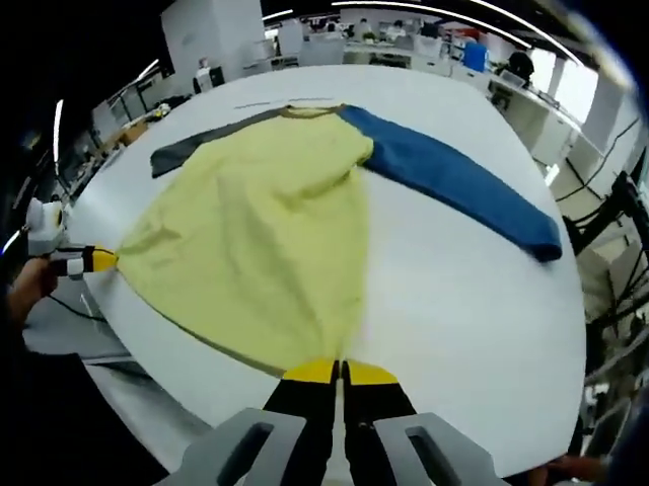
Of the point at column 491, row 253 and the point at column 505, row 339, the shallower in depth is the point at column 505, row 339.
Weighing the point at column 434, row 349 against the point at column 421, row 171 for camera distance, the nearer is the point at column 434, row 349.
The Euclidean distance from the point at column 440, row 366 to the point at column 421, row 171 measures 0.206m.
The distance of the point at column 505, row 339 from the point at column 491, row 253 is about 0.082m.
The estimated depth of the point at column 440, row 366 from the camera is 0.125m.
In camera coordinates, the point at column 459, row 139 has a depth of 0.273m.
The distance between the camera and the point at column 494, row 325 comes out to 0.133m.
